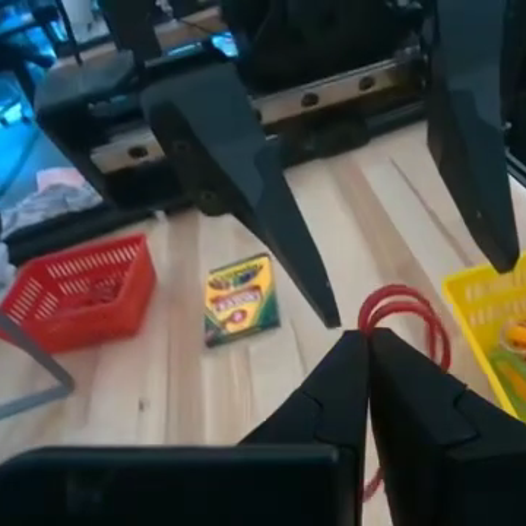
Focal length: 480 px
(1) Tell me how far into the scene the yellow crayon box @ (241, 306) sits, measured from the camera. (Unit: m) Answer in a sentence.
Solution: The range from the camera to the yellow crayon box @ (241, 306) is 0.464 m.
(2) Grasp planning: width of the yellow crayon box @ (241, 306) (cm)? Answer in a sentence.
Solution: For the yellow crayon box @ (241, 306), the width is 7.4 cm.
